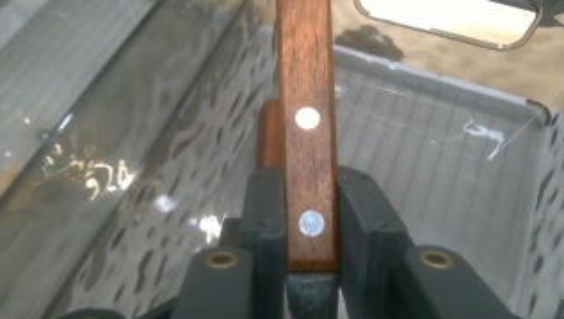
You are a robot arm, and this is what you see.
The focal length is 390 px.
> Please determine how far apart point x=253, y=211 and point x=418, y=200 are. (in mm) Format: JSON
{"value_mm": 139}
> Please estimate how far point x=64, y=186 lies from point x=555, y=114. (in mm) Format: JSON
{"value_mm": 238}
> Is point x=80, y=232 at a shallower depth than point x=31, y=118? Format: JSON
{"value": true}
